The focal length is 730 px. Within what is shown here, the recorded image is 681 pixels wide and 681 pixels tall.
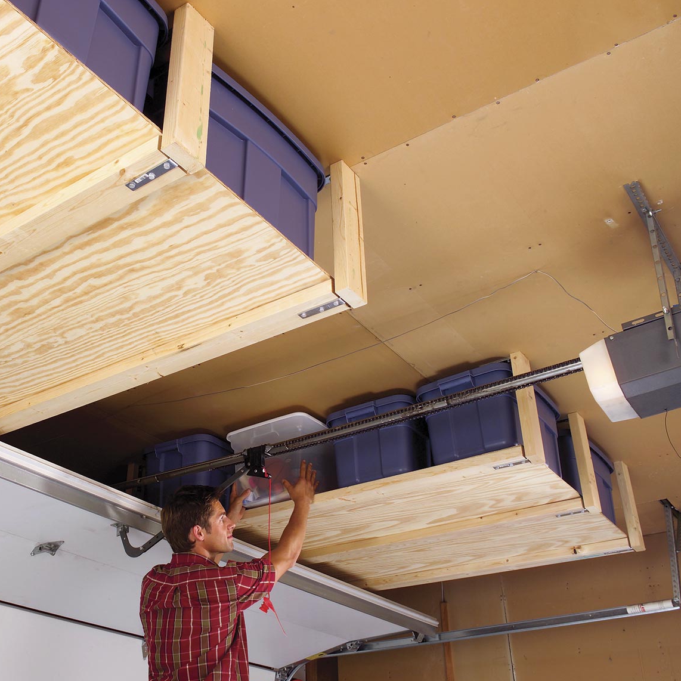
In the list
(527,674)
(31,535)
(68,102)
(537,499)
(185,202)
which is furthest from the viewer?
(527,674)

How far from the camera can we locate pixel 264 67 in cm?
181

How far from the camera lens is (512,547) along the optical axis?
333 centimetres

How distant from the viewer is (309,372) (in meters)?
2.91

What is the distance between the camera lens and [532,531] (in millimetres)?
3136

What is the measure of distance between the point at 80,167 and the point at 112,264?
35 cm

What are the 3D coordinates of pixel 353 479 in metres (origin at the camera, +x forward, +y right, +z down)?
(2.81, 0.05, 0.54)

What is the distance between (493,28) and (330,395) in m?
1.72

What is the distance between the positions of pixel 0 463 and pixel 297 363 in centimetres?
116

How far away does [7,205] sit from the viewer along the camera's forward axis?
5.01 ft

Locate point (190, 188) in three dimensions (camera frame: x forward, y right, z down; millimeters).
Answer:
(1559, -321, -325)

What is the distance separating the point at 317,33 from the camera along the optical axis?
173 centimetres

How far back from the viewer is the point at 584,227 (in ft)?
7.29

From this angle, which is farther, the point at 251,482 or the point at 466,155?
the point at 251,482

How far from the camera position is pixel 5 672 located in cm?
269

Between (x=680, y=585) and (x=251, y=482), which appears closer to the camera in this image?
(x=251, y=482)

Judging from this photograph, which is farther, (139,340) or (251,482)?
(251,482)

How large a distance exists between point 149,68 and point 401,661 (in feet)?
13.5

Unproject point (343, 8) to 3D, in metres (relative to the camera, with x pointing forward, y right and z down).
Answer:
(1.66, 0.01, -0.76)

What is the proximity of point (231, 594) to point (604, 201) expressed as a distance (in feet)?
5.11

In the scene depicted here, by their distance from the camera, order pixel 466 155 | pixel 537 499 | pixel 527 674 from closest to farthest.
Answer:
pixel 466 155, pixel 537 499, pixel 527 674

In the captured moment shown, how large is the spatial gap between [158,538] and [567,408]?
1.74 metres

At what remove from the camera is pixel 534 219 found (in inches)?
86.5
